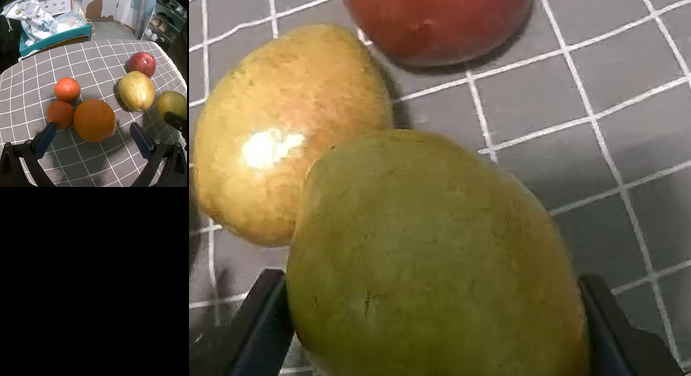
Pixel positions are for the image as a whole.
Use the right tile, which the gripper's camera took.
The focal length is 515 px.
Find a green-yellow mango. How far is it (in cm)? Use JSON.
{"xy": [440, 284], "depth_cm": 8.1}
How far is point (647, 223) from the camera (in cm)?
16.3
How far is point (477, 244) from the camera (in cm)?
8.4
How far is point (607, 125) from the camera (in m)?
0.182
